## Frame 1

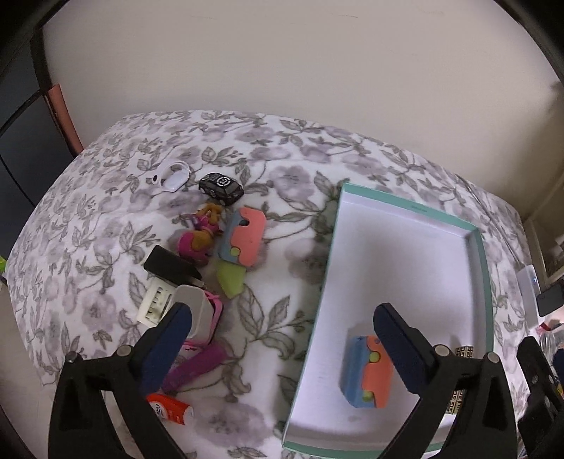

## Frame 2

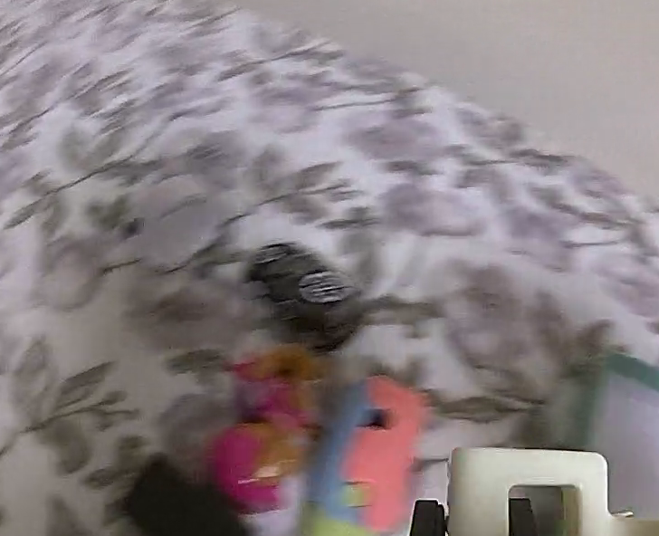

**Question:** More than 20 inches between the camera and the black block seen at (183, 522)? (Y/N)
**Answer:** N

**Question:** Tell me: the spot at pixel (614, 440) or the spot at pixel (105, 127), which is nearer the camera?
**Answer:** the spot at pixel (614, 440)

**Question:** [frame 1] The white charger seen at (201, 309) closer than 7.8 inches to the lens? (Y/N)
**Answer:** Y

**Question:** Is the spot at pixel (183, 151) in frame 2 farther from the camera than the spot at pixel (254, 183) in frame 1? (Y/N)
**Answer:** Y

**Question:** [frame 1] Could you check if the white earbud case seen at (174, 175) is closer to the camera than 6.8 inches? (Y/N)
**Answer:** N

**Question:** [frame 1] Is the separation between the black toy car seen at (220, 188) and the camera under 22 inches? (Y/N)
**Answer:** Y

